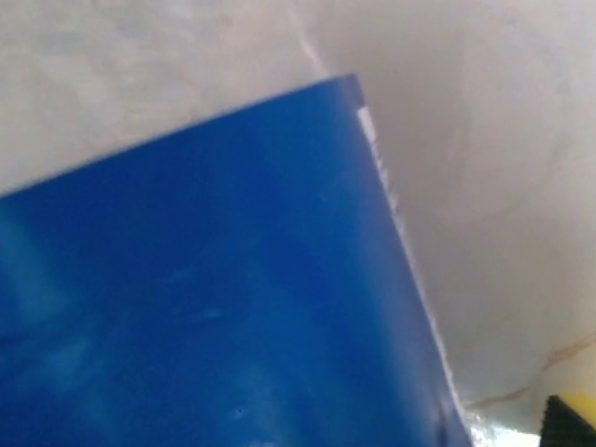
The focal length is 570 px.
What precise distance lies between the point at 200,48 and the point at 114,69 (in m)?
0.01

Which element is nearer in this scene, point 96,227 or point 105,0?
point 96,227

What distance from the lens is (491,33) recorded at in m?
0.08

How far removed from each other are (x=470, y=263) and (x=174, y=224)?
0.161 feet

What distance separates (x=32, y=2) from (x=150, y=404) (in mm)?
63

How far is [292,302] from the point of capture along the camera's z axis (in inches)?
2.58

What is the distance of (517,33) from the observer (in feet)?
0.26

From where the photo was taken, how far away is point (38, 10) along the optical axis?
0.278 feet

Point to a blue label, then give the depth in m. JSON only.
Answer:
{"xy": [173, 328], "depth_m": 0.059}

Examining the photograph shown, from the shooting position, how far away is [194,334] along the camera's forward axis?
0.06m

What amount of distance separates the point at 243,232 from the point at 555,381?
6.1cm

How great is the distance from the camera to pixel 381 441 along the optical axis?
0.228 feet

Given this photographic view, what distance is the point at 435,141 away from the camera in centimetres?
8.4

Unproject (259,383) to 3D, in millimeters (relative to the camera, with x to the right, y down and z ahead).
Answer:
(-4, 17, 62)

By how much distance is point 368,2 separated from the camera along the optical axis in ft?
0.26

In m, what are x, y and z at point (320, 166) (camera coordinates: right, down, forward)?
(0.003, -0.007, 0.072)

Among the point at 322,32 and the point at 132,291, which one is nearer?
the point at 132,291
